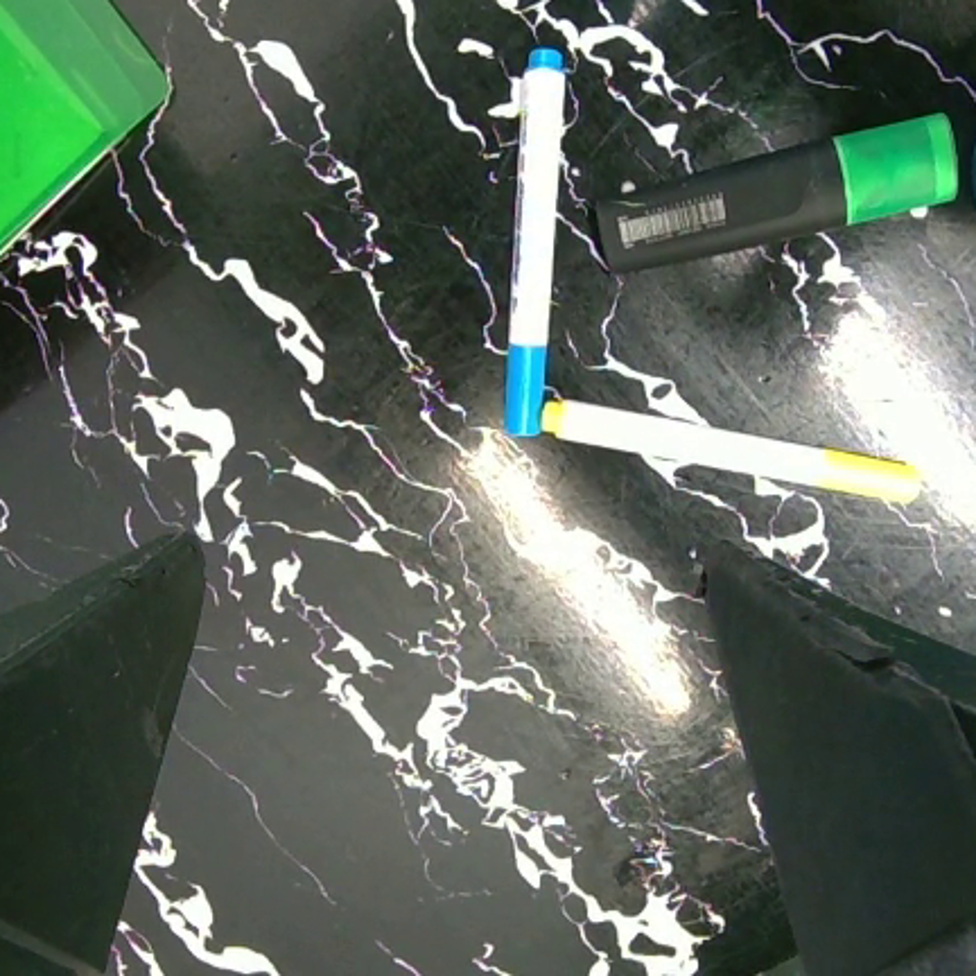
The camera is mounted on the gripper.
How far forward of the tool tip is the blue-capped marker at <541, 96>, along the tool axis in centimeters? Round it.
18 centimeters
What is the current distance between the fingertips and the green cap in centimeters? Round it.
20 centimeters
Camera view: the blue-capped marker at <541, 96> left or right of the gripper?
Right
